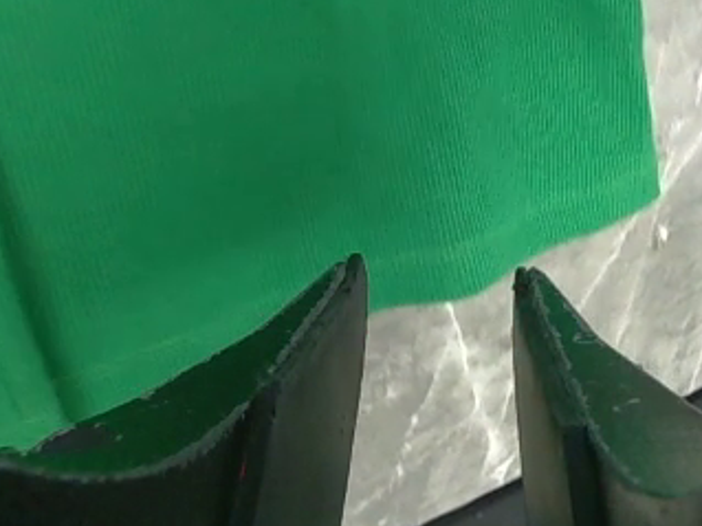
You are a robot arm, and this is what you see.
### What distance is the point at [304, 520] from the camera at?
0.110m.

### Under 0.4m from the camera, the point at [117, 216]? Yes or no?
Yes

